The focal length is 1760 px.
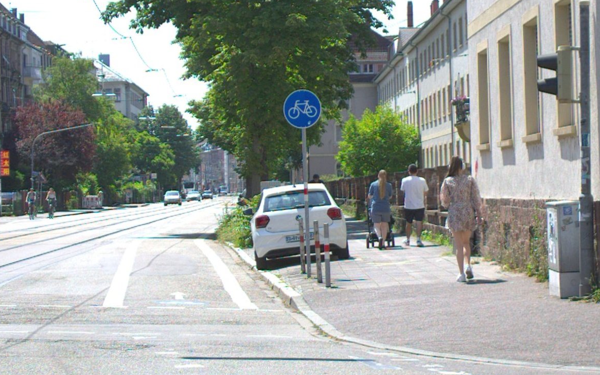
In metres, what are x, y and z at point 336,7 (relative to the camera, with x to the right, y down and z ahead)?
(0.99, -4.82, 47.74)

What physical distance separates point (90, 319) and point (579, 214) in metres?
5.65

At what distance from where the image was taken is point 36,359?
50.5ft

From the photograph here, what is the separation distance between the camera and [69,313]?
20752 mm

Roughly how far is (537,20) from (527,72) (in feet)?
4.21

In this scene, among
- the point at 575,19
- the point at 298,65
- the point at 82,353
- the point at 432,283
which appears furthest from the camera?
the point at 298,65

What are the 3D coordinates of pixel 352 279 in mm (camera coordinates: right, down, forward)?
(779, 1348, 25943)

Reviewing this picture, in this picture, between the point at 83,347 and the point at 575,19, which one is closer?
the point at 83,347

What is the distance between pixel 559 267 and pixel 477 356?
6.57 metres

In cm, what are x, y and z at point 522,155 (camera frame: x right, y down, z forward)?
(339, -49, 2689)

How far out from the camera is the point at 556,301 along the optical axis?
1968cm

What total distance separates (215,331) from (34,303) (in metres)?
4.63

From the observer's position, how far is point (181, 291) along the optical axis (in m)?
25.4

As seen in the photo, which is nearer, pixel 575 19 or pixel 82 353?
pixel 82 353

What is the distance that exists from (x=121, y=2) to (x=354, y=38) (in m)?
14.3

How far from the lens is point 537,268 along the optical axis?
2497 cm

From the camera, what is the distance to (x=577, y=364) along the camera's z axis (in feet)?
50.1

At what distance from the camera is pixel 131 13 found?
200 ft

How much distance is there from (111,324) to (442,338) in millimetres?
3824

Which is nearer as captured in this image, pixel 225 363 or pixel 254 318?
pixel 225 363

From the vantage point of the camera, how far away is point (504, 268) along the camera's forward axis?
86.2 feet

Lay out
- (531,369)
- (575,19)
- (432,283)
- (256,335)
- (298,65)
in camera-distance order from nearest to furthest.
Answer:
(531,369), (256,335), (575,19), (432,283), (298,65)

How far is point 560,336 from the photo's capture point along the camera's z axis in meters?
17.2
